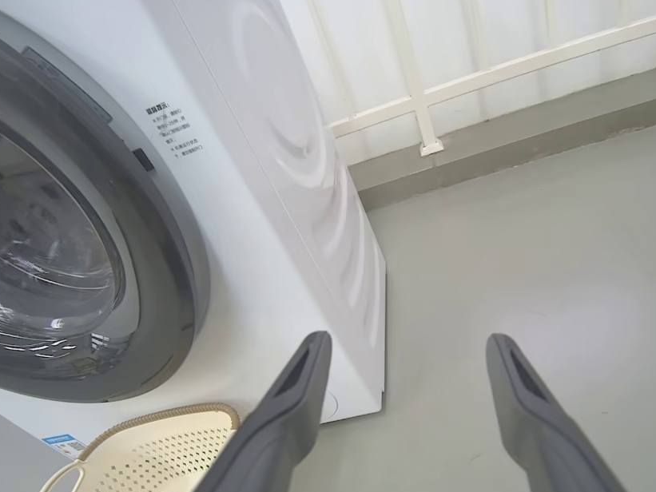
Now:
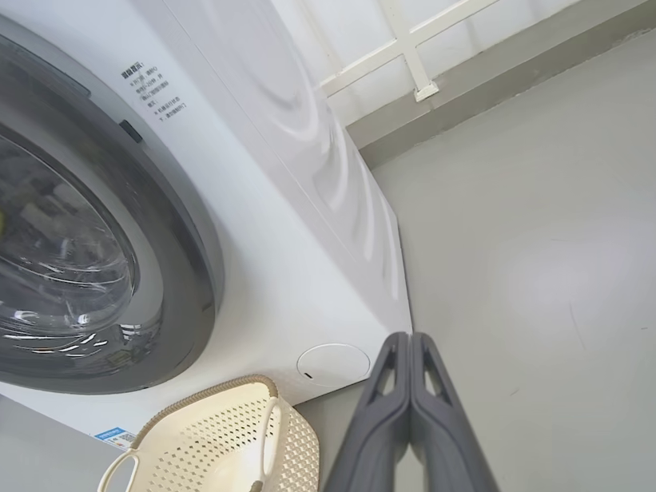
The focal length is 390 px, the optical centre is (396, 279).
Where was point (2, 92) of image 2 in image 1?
[30, 108]
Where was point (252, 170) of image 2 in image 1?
[254, 212]
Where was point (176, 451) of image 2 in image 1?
[125, 468]
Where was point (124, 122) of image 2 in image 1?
[138, 150]
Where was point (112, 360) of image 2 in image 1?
[78, 366]
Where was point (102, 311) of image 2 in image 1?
[79, 317]
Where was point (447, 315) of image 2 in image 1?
[420, 369]
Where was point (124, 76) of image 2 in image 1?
[148, 112]
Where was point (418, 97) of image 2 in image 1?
[423, 152]
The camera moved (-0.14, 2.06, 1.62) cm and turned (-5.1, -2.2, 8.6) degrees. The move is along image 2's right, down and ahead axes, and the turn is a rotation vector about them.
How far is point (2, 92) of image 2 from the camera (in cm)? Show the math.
Match in image 1: (30, 108)
Lens distortion: too large to triangulate
Estimated depth ~ 24.8 cm
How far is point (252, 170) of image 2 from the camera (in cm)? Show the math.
Match in image 1: (254, 212)
Lens distortion: small
Corrected for the turn = (254, 212) rotated by (5.1, 2.2, -8.6) degrees = (257, 198)
Parallax in y = 198 - 170 = 28 px
Pixels from centre = 198 - 279 = -81 px
Depth = (focal length * move down - pixels from centre * move ahead) / parallax = (390 * 2.06 - (-81) * 1.62) / 28 = (803.4 - (-131.22)) / 28 = 934.62 / 28 = 33.4 cm
